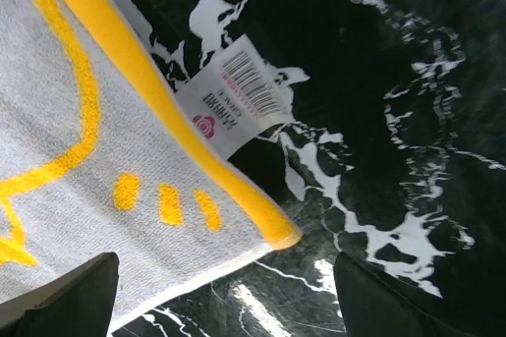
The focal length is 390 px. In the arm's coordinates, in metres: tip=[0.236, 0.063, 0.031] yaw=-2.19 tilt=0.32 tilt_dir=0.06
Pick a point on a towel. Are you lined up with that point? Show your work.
Towel: at (59, 155)
Going straight down, the gripper lands at: (233, 237)
Error right in the picture ≈ -0.076 m
Error up in the picture ≈ 0.028 m
Picture right, in the arm's axes = (cos(yaw), sin(yaw)) = (cos(-2.19), sin(-2.19)) = (-0.580, -0.814)
Picture up, in the arm's axes = (-sin(yaw), cos(yaw)) = (0.814, -0.580)
Move = error right · picture right + error up · picture up = -0.076 · (-0.580, -0.814) + 0.028 · (0.814, -0.580) = (0.067, 0.046) m
New position = tip + move = (0.236, 0.063) + (0.067, 0.046) = (0.303, 0.109) m
Length of the move = √(0.067² + 0.046²) = 0.081 m
Lined up (within 0.02 m)? 0.081 ≥ 0.02, so no
